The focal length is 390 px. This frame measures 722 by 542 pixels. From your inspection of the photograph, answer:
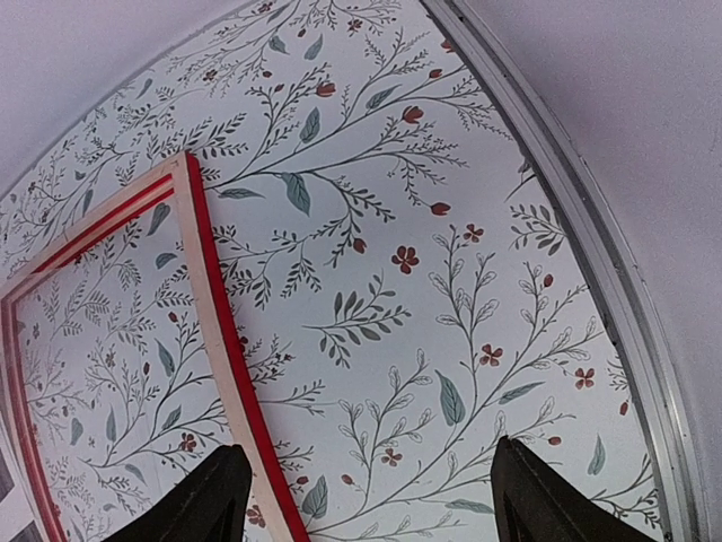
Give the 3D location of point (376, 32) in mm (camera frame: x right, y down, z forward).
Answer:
(11, -198, 281)

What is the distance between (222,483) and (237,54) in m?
0.353

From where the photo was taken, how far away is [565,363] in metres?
0.206

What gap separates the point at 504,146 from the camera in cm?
23.9

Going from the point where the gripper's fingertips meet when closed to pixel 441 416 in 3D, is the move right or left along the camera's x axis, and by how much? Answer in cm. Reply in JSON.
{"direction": "right", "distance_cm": 4.6}

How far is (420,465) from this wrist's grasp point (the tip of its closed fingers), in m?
0.141

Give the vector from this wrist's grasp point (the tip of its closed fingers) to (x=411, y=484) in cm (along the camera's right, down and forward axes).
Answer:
(2.8, 8.1, 11.8)

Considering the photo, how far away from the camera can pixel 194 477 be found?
0.242 ft

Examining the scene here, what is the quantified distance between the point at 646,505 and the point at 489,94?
308 mm

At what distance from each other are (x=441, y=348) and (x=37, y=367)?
411 mm

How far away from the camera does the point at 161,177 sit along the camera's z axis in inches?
10.65

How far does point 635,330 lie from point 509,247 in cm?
10.3

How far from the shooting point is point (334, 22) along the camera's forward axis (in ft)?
0.962

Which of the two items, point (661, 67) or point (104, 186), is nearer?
point (661, 67)

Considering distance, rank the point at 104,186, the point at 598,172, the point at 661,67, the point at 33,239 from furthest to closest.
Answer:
the point at 33,239 → the point at 104,186 → the point at 598,172 → the point at 661,67

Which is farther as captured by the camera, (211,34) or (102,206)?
(211,34)

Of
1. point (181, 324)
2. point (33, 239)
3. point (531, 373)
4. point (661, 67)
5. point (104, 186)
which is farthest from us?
point (33, 239)

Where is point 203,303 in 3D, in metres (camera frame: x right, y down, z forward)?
(-0.111, 0.024, 0.251)

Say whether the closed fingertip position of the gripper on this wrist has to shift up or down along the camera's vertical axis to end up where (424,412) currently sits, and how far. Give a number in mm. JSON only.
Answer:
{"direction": "down", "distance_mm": 34}

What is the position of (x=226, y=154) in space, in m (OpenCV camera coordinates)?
(-0.110, -0.092, 0.287)

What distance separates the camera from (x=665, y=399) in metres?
0.186

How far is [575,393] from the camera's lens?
200mm

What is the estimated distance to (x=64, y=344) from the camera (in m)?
0.296

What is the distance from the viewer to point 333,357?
0.238m

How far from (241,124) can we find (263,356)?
184 mm

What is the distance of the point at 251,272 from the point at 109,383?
0.565 feet

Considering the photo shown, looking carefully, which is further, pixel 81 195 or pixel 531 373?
pixel 81 195
